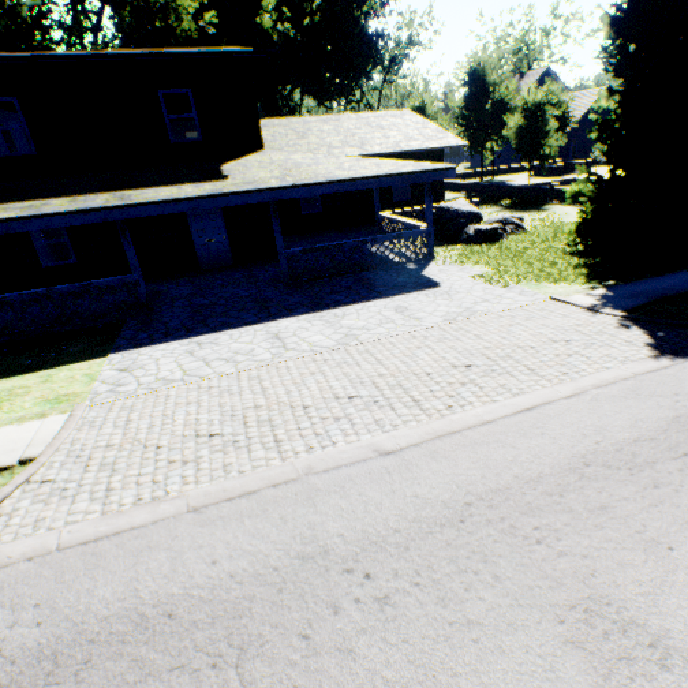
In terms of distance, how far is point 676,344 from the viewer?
7.23 m

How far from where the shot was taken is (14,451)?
22.4ft

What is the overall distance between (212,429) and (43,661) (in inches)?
125

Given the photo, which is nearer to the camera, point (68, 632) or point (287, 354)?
point (68, 632)

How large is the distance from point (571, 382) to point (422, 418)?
250 cm

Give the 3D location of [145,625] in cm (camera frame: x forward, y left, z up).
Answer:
(402, 172, -247)

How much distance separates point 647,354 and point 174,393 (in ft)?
27.1

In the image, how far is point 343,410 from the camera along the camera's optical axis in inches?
264

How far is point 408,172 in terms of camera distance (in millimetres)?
12918

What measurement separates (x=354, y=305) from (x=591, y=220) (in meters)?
8.53

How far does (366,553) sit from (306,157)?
13.7 meters

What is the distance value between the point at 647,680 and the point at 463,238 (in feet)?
49.8

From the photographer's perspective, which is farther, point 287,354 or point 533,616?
point 287,354

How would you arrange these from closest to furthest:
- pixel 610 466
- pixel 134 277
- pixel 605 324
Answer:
pixel 610 466
pixel 605 324
pixel 134 277

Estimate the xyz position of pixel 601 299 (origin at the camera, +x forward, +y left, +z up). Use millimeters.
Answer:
(9416, -5838, 1013)

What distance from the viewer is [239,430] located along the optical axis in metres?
6.58

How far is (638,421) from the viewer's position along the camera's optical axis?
5525 mm

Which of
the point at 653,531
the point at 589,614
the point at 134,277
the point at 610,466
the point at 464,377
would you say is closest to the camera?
the point at 589,614

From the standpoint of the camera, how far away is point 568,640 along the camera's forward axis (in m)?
3.30

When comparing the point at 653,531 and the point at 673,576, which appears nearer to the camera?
the point at 673,576

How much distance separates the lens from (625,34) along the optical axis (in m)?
12.4

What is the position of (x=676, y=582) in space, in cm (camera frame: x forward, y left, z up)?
(356, -287, -205)

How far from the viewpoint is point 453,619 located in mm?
3605
